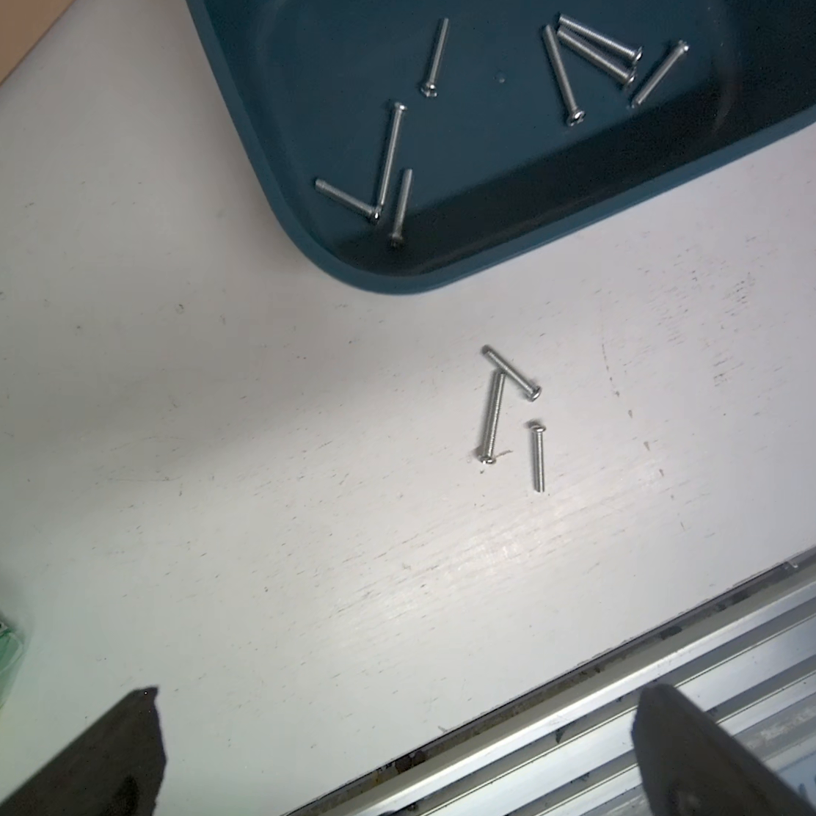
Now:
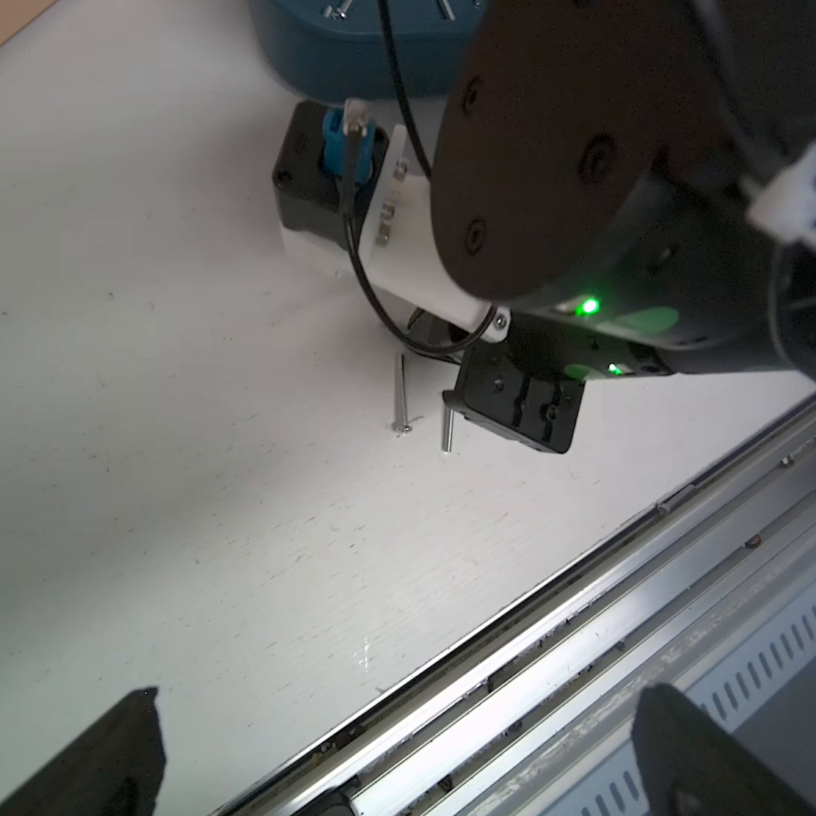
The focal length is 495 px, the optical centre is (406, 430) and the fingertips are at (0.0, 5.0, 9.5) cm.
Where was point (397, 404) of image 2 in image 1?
[484, 429]
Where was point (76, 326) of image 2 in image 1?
[148, 341]
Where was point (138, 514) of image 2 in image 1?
[210, 538]
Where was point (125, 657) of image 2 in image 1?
[198, 672]
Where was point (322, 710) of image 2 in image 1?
[384, 741]
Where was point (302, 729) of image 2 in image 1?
[364, 755]
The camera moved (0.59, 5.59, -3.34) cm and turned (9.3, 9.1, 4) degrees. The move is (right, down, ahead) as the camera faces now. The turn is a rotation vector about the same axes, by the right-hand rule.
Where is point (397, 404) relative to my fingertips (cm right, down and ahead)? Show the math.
In image 1: (484, 429)
Lens distortion: small
With the camera's turn undone = (484, 429) rotated by (-9.3, -9.1, -4) degrees = (408, 507)
Parallax in y = 507 - 404 = 103 px
Pixels from centre = 507 - 430 = 77 px
Depth = (focal length * move down - pixels from centre * move ahead) / parallax = (495 * 5.59 - 77 * (-3.34)) / 103 = (2767.05 - (-257.18)) / 103 = 3024.23 / 103 = 29.4 cm
Right of the camera = (x - centre x) * depth / focal length = (397 - 406) * 29.4 / 495 = -0.5 cm
Down from the camera = (y - centre y) * depth / focal length = (404 - 430) * 29.4 / 495 = -1.5 cm
Offset = (right, down, depth) - fingertips = (-0.5, -1.5, 29.4) - (0.0, 5.0, 9.5) = (-0.5, -6.5, 19.9) cm
Between the fingers? no
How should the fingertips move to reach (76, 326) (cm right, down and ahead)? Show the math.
In image 1: (148, 341)
Lens distortion: small
With the camera's turn undone = (148, 341) rotated by (-9.3, -9.1, -4) degrees = (39, 440)
Parallax in y = 440 - 326 = 114 px
Pixels from centre = 440 - 430 = 10 px
Depth = (focal length * move down - pixels from centre * move ahead) / parallax = (495 * 5.59 - 10 * (-3.34)) / 114 = (2767.05 - (-33.4)) / 114 = 2800.45 / 114 = 24.6 cm
Right of the camera ≈ -16.4 cm
Down from the camera ≈ -4.9 cm
Offset = (right, down, depth) - fingertips = (-16.4, -4.9, 24.6) - (0.0, 5.0, 9.5) = (-16.4, -9.9, 15.1) cm
Between the fingers? no
